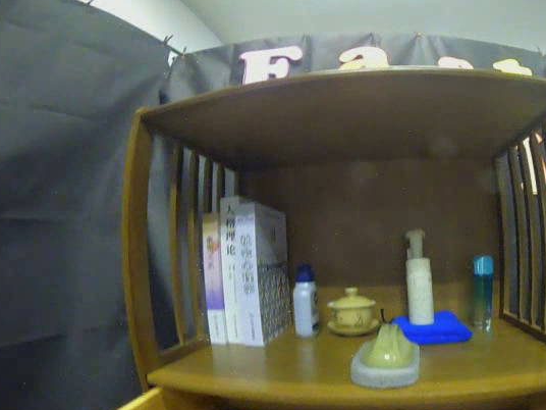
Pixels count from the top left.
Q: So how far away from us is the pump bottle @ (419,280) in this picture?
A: Approximately 493 millimeters
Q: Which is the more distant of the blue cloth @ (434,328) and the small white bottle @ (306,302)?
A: The small white bottle
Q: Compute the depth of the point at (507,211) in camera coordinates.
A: Approximately 521 millimeters
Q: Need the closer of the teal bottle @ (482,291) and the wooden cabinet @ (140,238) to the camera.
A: The wooden cabinet
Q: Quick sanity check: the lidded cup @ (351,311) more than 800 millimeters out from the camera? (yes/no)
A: No
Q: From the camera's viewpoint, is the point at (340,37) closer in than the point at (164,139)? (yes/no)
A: No
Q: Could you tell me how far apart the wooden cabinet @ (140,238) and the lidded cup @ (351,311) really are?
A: Approximately 338 millimeters
